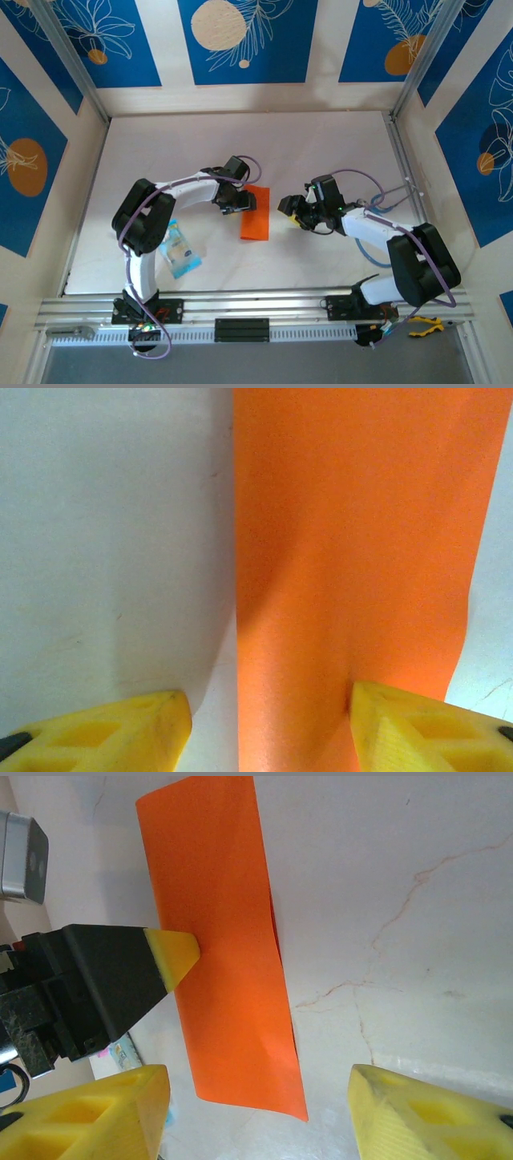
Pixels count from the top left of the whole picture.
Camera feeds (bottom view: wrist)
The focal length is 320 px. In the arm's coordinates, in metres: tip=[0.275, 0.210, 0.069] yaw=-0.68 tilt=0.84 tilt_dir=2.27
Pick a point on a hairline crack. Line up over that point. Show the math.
Hairline crack: pixel (401, 912)
Spot straight below the gripper: (363, 1019)
Gap right in the image: about 0.010 m
Gap up in the image: about 0.045 m
Image right, in the arm's axes = (cos(yaw), sin(yaw)) = (cos(-0.68), sin(-0.68)) = (0.778, -0.629)
Image up, in the arm's axes = (-sin(yaw), cos(yaw)) = (0.629, 0.778)
Move = gap right * image right + gap up * image up = 0.010 * (0.778, -0.629) + 0.045 * (0.629, 0.778) = (0.036, 0.029) m
New position = tip + move = (0.275, 0.210) + (0.036, 0.029) = (0.311, 0.239) m
Distance to move = sqrt(0.036^2 + 0.029^2) = 0.046 m
Lined up to begin with (within 0.02 m)? 0.046 >= 0.02, so no
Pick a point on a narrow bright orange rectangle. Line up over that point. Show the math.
Narrow bright orange rectangle: pixel (224, 976)
Spot straight below the gripper: (363, 1019)
Gap right in the image: about -0.090 m
Gap up in the image: about -0.005 m (measured parallel to the ground, though from here the point appears above the landing spot)
Image right, in the arm's axes = (cos(yaw), sin(yaw)) = (cos(-0.68), sin(-0.68)) = (0.778, -0.629)
Image up, in the arm's axes = (-sin(yaw), cos(yaw)) = (0.629, 0.778)
Move = gap right * image right + gap up * image up = -0.090 * (0.778, -0.629) + (-0.005) * (0.629, 0.778) = (-0.073, 0.053) m
New position = tip + move = (0.275, 0.210) + (-0.073, 0.053) = (0.202, 0.263) m
Distance to move = sqrt((-0.073)^2 + 0.053^2) = 0.090 m
Lined up to begin with (within 0.02 m)? 0.090 >= 0.02, so no
